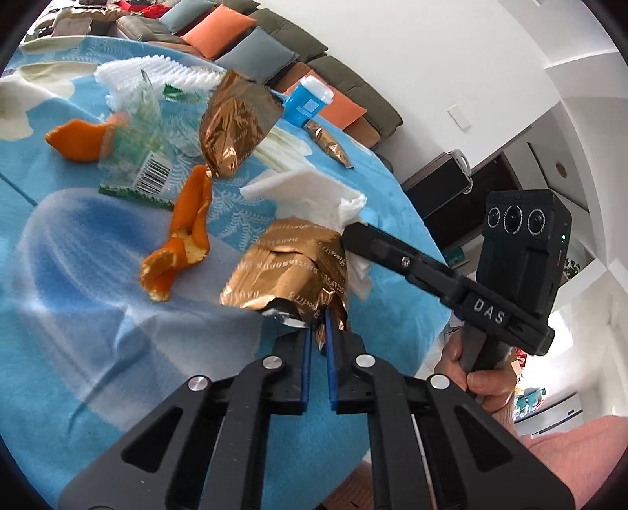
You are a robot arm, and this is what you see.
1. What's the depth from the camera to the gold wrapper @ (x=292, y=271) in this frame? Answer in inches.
4.3 inches from the camera.
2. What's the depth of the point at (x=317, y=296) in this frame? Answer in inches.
4.3 inches from the camera.
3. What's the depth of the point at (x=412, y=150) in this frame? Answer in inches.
56.2 inches from the camera.
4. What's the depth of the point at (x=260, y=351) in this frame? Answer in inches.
4.3 inches from the camera.
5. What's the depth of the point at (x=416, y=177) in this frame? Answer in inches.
56.1 inches from the camera.
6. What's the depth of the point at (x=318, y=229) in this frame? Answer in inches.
5.1 inches from the camera.
